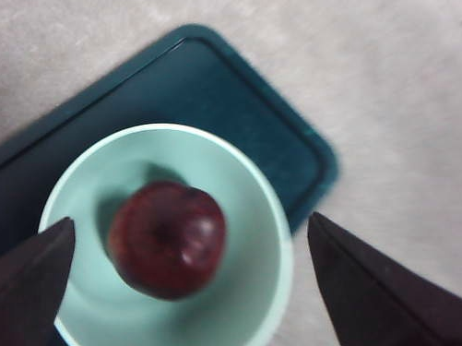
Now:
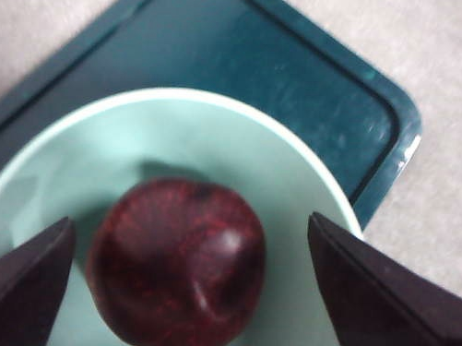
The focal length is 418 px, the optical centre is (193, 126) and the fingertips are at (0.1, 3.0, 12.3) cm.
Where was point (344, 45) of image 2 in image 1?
[293, 109]
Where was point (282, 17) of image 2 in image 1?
[253, 82]
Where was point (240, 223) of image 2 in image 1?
[213, 214]
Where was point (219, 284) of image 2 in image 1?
[198, 248]
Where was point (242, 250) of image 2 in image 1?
[214, 230]
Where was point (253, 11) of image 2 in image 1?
[232, 75]
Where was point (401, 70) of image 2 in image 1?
[331, 131]
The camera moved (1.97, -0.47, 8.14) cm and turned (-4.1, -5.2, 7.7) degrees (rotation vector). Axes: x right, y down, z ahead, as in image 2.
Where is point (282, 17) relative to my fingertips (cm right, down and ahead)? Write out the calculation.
Same point in image 1: (253, 82)
Lens distortion: small
Without the rotation = (253, 82) rotated by (4.1, 5.2, -7.7) degrees = (284, 40)
Parallax in y = 40 − 17 = 23 px
Pixels from centre = 40 − 126 = -86 px
Depth = (focal length × move down − pixels from centre × move ahead) ÷ parallax = (418 × (-0.47) − (-86) × 8.14) ÷ 23 = (-196.46 − (-700.04)) ÷ 23 = 503.58 ÷ 23 = 21.9 cm
Right of the camera = (x − centre x) × depth ÷ focal length = (282 − 193) × 21.9 ÷ 418 = 4.7 cm
Down from the camera = (y − centre y) × depth ÷ focal length = (17 − 126) × 21.9 ÷ 418 = -5.7 cm
Offset = (right, down, depth) − fingertips = (4.7, -5.7, 21.9) − (0.1, 3.0, 12.3) = (4.6, -8.7, 9.6) cm
Is that point where the fingertips would close? no
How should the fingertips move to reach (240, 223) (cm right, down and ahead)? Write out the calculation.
Same point in image 1: (213, 214)
Lens distortion: small
Without the rotation = (213, 214) rotated by (4.1, 5.2, -7.7) degrees = (260, 178)
Parallax in y = 178 − 223 = -45 px
Pixels from centre = 178 − 126 = 52 px
Depth = (focal length × move down − pixels from centre × move ahead) ÷ parallax = (418 × (-0.47) − 52 × 8.14) ÷ (-45) = (-196.46 − 423.28) ÷ (-45) = -619.74 ÷ (-45) = 13.8 cm
Right of the camera = (x − centre x) × depth ÷ focal length = (240 − 193) × 13.8 ÷ 418 = 1.6 cm
Down from the camera = (y − centre y) × depth ÷ focal length = (223 − 126) × 13.8 ÷ 418 = 3.2 cm
Offset = (right, down, depth) − fingertips = (1.6, 3.2, 13.8) − (0.1, 3.0, 12.3) = (1.5, 0.2, 1.5) cm
Is that point where the fingertips would close? maybe
